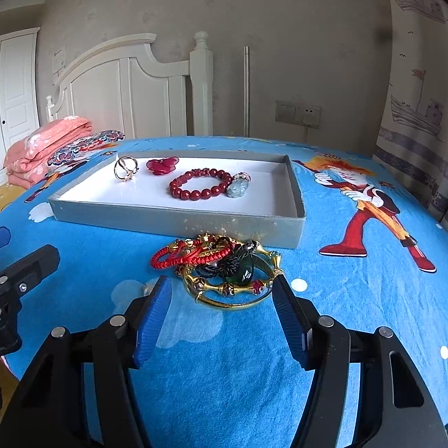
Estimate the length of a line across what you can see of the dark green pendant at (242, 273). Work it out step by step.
Actual size ≈ 2.0 cm
Endpoints: (233, 284), (253, 263)
Size in pixels = sqrt((253 - 233)^2 + (284 - 263)^2) = 29 px
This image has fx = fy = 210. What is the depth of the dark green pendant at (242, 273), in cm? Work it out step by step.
Distance = focal length * actual size / size in pixels = 210 * 2.0 / 29 = 14.5 cm
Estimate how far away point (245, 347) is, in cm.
10.8
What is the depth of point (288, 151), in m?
0.425
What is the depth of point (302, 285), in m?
0.143
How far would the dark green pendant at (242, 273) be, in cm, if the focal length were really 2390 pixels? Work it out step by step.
Distance = focal length * actual size / size in pixels = 2390 * 2.0 / 29 = 164.8 cm
